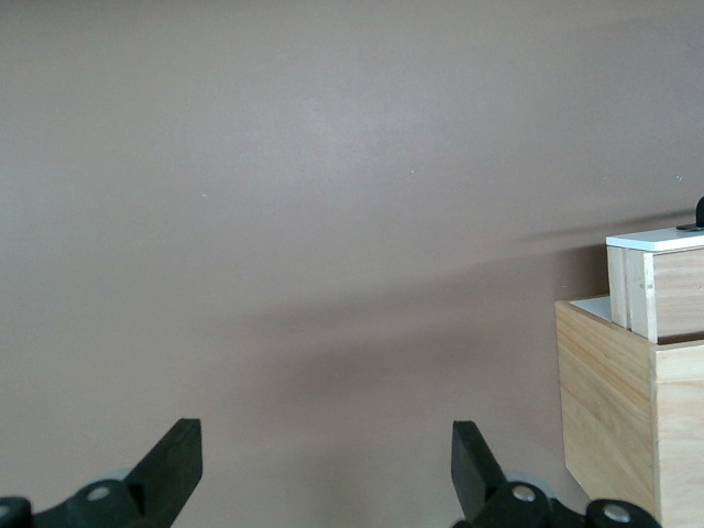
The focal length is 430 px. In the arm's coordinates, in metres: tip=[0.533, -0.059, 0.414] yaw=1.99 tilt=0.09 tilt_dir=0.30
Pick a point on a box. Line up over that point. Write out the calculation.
Box: at (631, 391)
Where the gripper would land: (351, 259)
Error right in the picture ≈ 0.287 m
Error up in the picture ≈ -0.113 m
Picture right, in the arm's axes = (cos(yaw), sin(yaw)) = (cos(1.99), sin(1.99)) = (-0.407, 0.913)
Picture up, in the arm's axes = (-sin(yaw), cos(yaw)) = (-0.913, -0.407)
Move = error right × picture right + error up × picture up = 0.287 × (-0.407, 0.913) + (-0.113) × (-0.913, -0.407) = (-0.014, 0.308) m
Goal = tip + move = (0.533, -0.059) + (-0.014, 0.308) = (0.519, 0.249) m
Length of the move = √((-0.014)² + 0.308²) = 0.308 m
Lined up before moving (within 0.02 m)? 0.308 ≥ 0.02, so no
